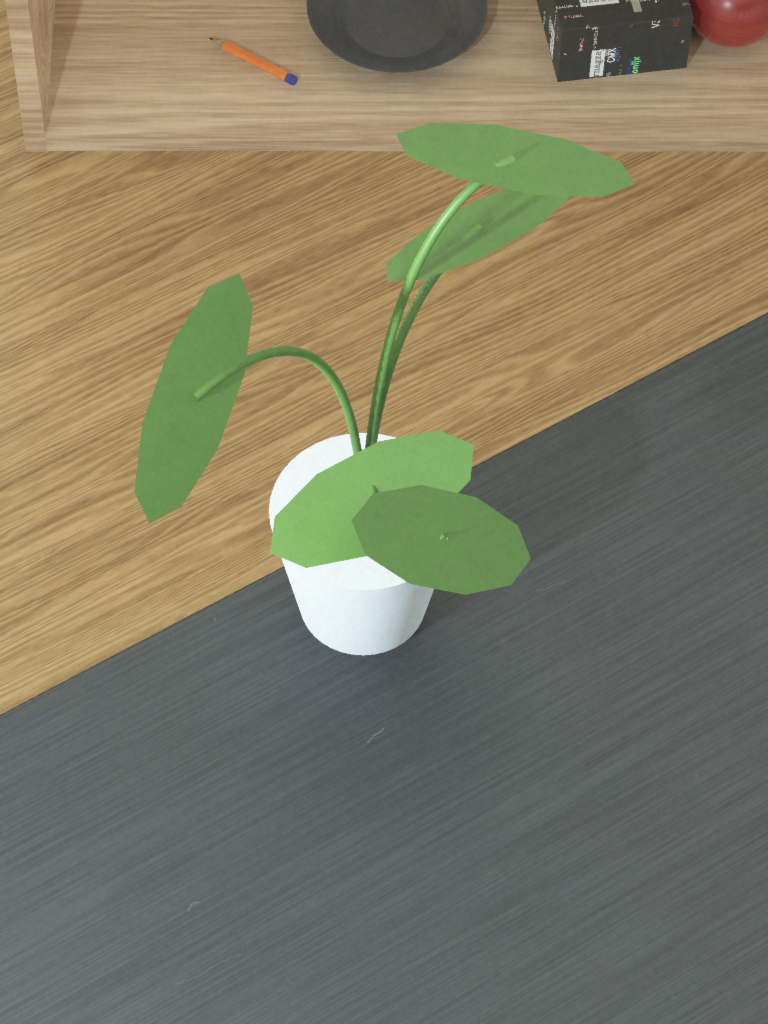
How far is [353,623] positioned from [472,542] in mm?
119

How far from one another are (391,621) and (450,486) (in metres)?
0.115

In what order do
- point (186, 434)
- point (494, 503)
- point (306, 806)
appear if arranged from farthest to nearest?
point (494, 503)
point (306, 806)
point (186, 434)

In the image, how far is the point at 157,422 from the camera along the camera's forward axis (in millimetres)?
1059

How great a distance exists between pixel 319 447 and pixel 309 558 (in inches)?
5.09

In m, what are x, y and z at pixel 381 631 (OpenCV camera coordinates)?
(-0.001, 0.053, 1.282)

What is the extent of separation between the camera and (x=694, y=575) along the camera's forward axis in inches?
52.41

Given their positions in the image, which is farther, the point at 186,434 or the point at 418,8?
the point at 418,8

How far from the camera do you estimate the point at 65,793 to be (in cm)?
126.4

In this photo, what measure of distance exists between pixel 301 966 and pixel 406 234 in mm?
1234

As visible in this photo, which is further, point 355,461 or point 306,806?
point 306,806

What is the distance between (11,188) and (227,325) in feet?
4.486

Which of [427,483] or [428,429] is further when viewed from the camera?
[428,429]

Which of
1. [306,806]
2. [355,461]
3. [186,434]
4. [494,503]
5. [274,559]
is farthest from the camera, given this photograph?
[274,559]

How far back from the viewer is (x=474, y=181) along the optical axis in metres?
1.110

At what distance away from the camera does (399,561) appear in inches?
45.04

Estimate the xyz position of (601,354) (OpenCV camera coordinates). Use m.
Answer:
(0.175, -0.126, 2.310)

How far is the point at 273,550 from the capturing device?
115.6 cm

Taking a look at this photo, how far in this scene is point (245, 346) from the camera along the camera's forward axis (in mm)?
1080

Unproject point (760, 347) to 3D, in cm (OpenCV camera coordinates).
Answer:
(18.4, -8.0, 140.6)

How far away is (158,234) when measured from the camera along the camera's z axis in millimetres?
2374

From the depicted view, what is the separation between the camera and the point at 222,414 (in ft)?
3.545

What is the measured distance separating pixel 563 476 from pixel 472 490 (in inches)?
1.73
